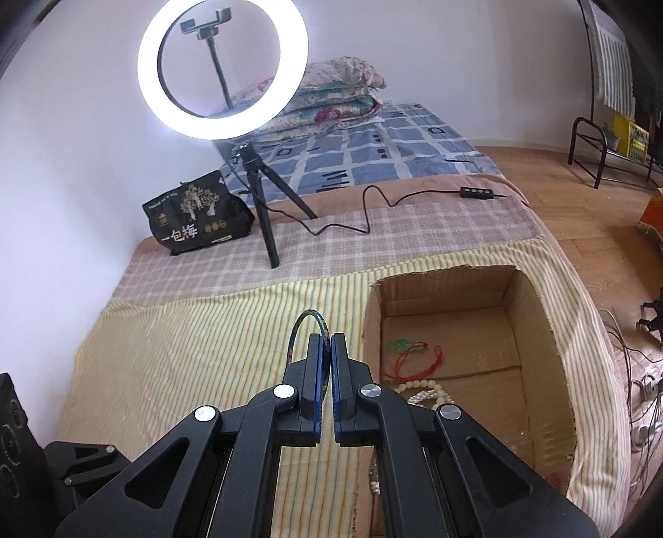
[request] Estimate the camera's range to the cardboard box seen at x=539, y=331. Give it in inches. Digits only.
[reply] 6.8
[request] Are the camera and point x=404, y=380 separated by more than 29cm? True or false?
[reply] false
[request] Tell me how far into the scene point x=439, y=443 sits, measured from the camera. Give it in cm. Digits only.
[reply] 5.8
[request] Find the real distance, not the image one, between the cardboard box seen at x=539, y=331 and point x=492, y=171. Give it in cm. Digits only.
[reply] 48.4
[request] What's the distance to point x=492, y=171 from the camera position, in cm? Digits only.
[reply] 48.7
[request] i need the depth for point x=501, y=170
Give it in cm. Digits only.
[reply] 104.5
